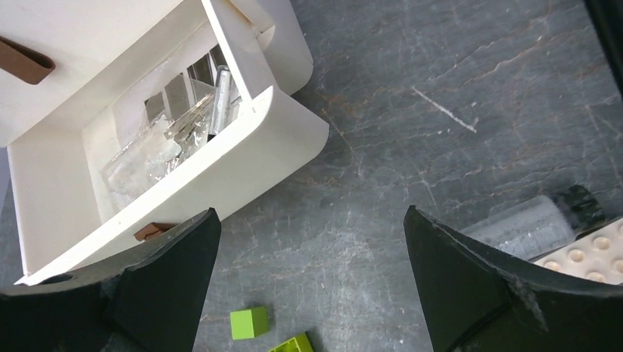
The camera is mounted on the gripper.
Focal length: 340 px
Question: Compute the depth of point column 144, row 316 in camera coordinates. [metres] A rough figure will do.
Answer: 0.08 m

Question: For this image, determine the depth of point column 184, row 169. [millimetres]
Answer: 198 mm

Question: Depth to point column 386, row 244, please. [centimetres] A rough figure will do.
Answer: 29 cm

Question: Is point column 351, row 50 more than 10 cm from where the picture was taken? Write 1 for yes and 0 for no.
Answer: 1

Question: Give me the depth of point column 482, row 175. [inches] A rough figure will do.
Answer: 10 in

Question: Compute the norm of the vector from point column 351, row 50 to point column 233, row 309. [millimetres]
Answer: 289 mm

